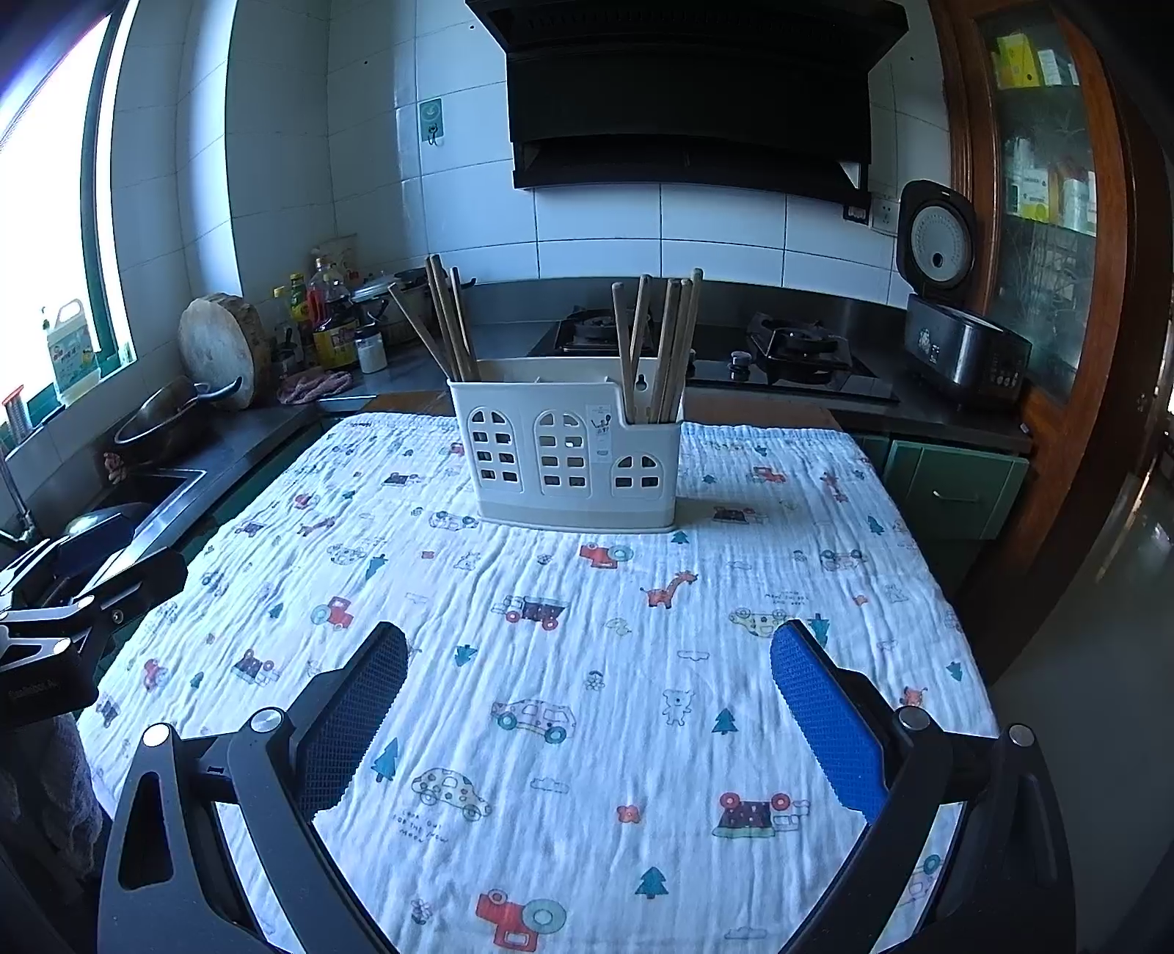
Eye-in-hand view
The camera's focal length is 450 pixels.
Set the gripper width for the white utensil holder @ (556, 459): how wide is it? -> 0.184 m
Compare the black gas hob @ (780, 356) with the patterned cloth @ (588, 766): which one is closer to the camera? -> the patterned cloth
